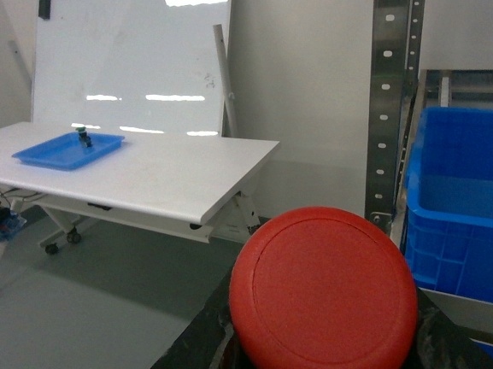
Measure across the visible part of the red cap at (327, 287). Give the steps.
Real size: about 3.8 cm
Opposite edges: (230, 287), (415, 287)
Size in pixels = 415 - 230 = 185 px
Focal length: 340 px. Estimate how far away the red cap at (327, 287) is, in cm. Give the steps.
Distance = focal length * real size / size in pixels = 340 * 3.8 / 185 = 7.0 cm
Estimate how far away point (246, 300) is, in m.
0.066
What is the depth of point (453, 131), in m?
0.675
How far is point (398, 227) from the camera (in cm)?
63.4
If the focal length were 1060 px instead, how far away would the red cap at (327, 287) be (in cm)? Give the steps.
Distance = focal length * real size / size in pixels = 1060 * 3.8 / 185 = 21.8 cm
